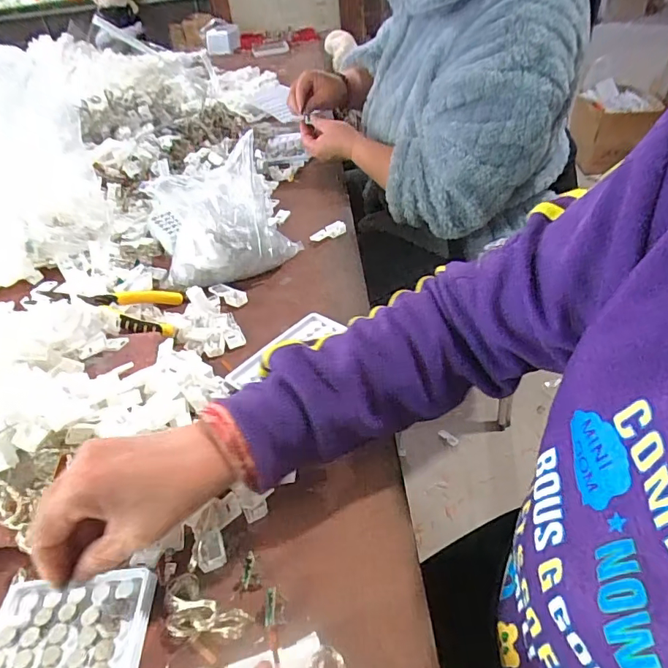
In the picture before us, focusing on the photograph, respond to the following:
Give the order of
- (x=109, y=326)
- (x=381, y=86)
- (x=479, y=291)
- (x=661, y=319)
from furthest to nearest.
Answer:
(x=381, y=86) > (x=109, y=326) > (x=479, y=291) > (x=661, y=319)

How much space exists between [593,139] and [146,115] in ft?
7.204

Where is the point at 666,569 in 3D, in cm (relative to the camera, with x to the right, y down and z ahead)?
(13.7, 9.7, 19.8)

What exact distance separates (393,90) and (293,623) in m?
0.774

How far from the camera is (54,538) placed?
0.267 meters

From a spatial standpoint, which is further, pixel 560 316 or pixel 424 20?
pixel 424 20

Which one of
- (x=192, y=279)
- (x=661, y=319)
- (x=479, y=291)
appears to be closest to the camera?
(x=661, y=319)

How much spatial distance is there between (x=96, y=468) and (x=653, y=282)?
0.296 metres

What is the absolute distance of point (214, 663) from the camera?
297 millimetres

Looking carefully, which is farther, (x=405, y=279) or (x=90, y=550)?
(x=405, y=279)

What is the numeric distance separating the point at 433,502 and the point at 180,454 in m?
0.976

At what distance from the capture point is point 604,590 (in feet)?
0.692

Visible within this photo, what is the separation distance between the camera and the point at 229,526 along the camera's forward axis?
1.173 feet

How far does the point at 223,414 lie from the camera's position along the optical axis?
29.8cm

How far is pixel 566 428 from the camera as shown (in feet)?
0.902

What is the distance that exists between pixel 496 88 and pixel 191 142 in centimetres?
58.1

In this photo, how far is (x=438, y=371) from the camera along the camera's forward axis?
34.4 centimetres

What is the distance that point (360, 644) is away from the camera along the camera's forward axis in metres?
0.294

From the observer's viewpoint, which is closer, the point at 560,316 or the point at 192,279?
the point at 560,316

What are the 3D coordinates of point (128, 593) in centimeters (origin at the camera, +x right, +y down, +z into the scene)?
(-13.3, 16.9, 31.1)

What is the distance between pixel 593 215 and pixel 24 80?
815mm

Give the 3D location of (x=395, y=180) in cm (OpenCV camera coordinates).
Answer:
(9.6, -23.7, 74.3)

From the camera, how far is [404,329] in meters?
0.339
